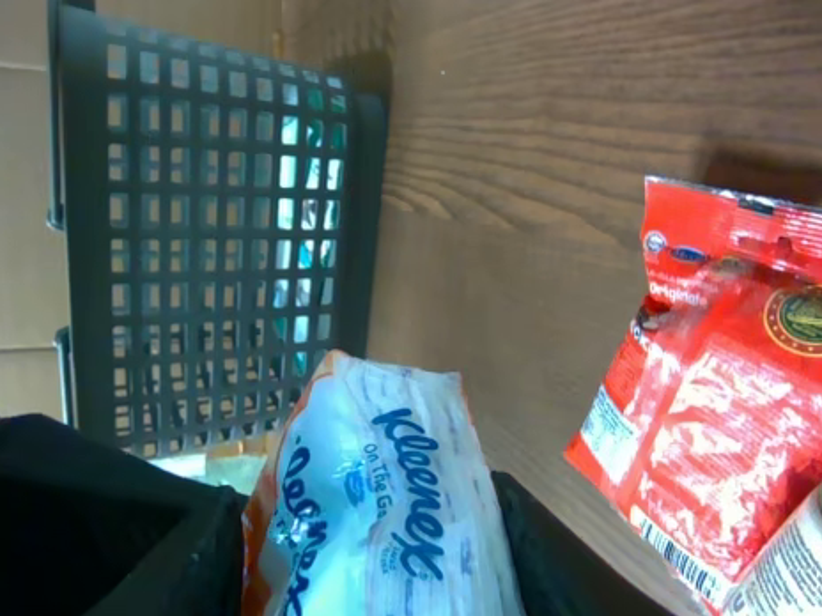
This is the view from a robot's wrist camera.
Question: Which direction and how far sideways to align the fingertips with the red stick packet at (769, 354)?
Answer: right: 14.3 centimetres

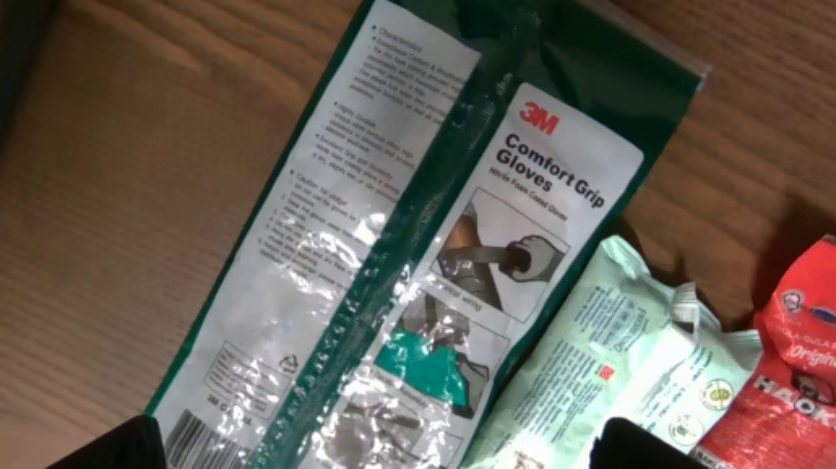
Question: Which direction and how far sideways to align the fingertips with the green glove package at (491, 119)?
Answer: right: 4.7 centimetres

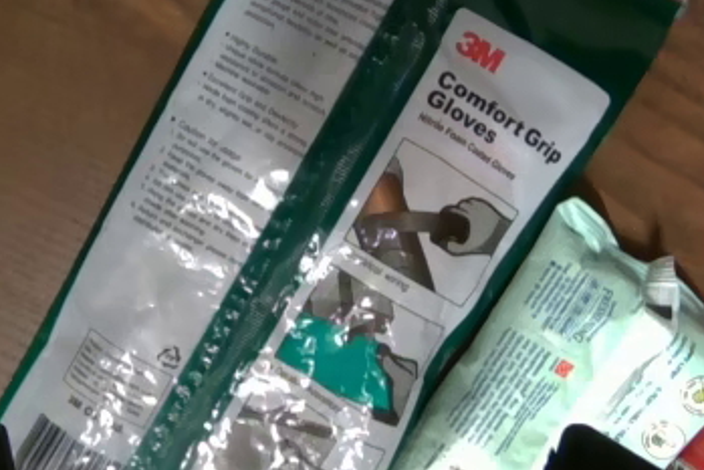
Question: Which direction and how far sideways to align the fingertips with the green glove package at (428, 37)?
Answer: right: 5.0 centimetres

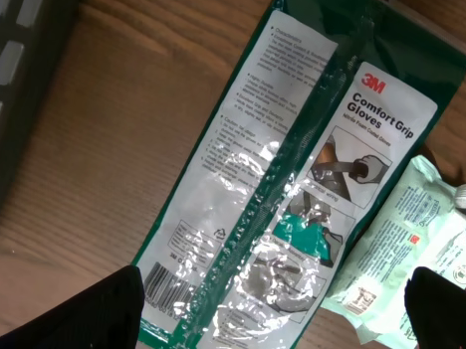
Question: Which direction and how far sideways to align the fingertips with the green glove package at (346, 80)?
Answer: right: 4.9 centimetres

